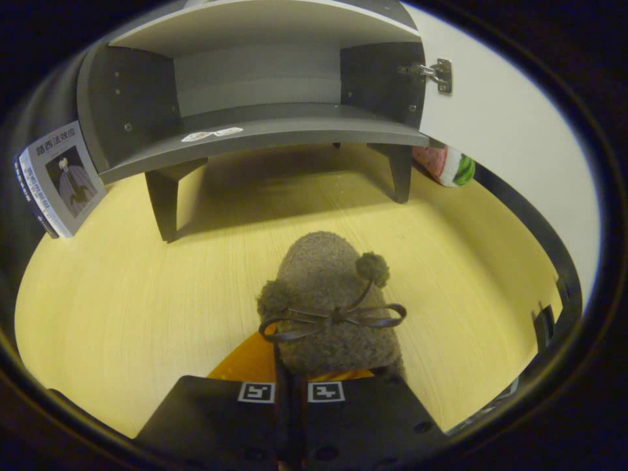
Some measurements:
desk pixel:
column 130, row 307
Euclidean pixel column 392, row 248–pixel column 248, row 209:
18.5 cm
